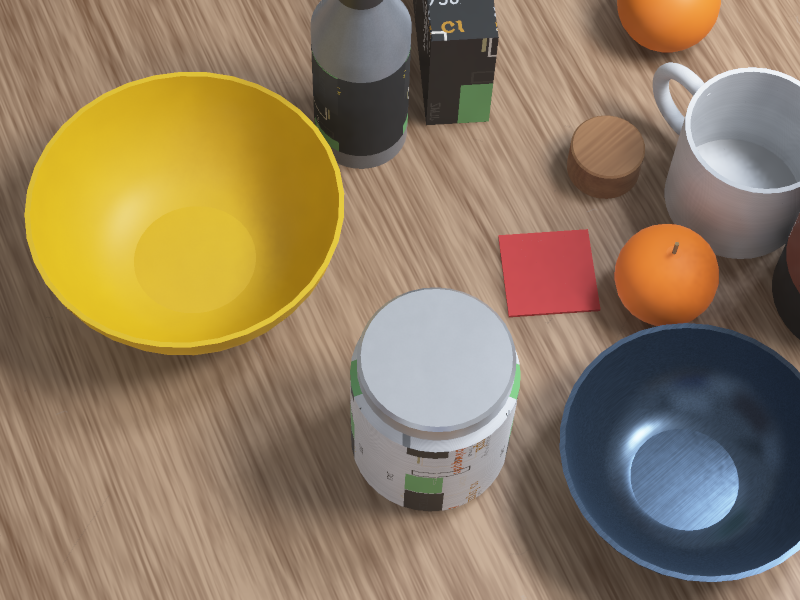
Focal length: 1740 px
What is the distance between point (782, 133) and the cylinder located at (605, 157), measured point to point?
4.3 in

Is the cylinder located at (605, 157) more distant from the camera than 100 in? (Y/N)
N

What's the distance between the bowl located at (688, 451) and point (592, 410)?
2.5 in

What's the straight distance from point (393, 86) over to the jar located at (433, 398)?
8.4 in

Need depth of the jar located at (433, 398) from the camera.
34.7 in

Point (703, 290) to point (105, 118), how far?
14.2 in

